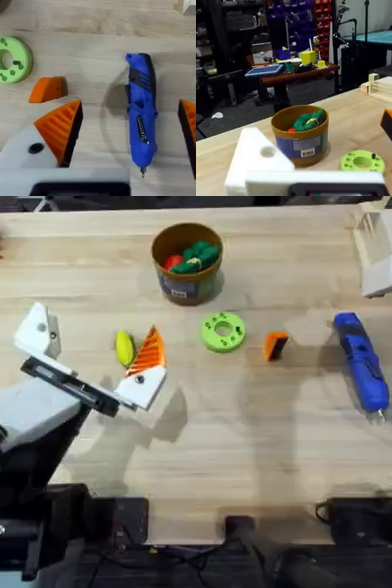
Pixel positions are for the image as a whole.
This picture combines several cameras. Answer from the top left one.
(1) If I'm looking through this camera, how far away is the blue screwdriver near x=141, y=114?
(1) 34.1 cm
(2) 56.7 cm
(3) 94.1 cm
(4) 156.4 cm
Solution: 1
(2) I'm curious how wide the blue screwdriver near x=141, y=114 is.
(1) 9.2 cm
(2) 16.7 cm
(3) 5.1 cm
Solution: 3
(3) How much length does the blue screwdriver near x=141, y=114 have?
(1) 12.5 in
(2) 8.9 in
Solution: 2
